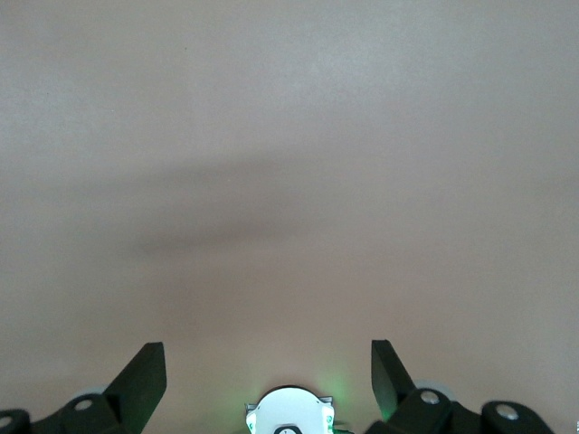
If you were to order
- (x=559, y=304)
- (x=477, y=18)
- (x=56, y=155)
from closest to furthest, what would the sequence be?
(x=477, y=18) < (x=56, y=155) < (x=559, y=304)

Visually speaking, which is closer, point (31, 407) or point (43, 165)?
point (43, 165)

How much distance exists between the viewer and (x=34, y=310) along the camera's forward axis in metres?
0.69

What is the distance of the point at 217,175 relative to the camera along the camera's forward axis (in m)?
0.62

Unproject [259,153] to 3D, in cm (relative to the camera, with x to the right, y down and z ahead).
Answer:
(-5.7, -11.3, 61.0)

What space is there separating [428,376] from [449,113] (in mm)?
541

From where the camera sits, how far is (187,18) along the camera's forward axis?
54.2 centimetres

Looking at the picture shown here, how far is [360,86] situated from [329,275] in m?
0.35

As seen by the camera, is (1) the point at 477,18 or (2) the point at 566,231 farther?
(2) the point at 566,231

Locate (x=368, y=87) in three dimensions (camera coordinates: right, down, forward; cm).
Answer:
(12.7, -21.7, 57.7)

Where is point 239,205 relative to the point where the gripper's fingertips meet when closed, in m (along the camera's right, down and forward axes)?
(-0.084, -0.083, 0.473)

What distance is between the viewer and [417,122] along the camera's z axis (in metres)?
0.59

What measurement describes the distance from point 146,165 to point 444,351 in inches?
27.30

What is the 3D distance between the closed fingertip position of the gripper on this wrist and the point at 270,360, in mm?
612

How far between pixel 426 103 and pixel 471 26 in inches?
5.12

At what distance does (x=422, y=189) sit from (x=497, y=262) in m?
0.22

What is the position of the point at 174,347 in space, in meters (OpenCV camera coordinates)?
(-0.240, 0.264, 0.712)

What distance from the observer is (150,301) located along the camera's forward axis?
68.7 centimetres

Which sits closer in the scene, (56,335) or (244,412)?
(56,335)

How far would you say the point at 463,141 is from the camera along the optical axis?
600mm

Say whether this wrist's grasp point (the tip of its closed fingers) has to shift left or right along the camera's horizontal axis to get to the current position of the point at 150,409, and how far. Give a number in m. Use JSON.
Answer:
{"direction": "left", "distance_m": 0.044}

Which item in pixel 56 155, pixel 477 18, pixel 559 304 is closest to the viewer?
pixel 477 18

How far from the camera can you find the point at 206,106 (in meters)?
0.58

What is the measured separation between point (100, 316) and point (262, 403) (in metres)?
0.38

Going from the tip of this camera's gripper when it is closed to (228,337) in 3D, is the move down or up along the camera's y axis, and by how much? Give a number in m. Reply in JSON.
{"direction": "down", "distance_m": 0.183}

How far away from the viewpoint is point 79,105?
0.58 metres

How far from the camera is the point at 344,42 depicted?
555 mm
